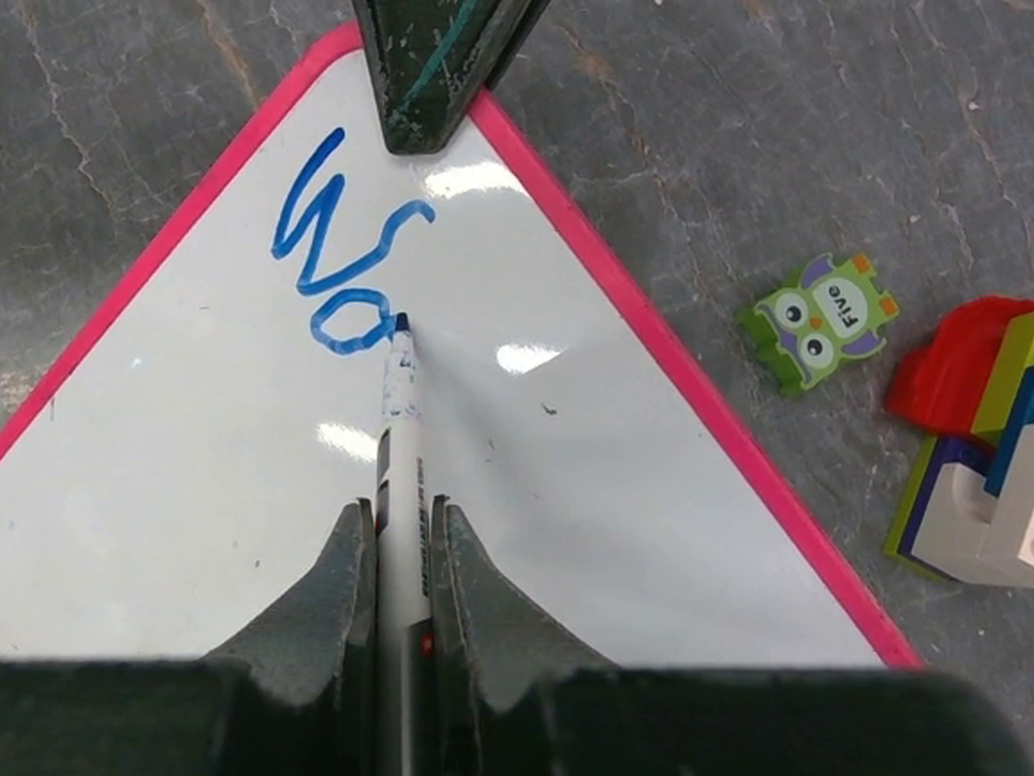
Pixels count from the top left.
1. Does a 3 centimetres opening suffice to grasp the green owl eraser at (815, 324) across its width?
No
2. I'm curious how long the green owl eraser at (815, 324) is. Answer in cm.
About 6.8 centimetres
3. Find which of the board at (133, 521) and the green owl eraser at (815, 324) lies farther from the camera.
The green owl eraser
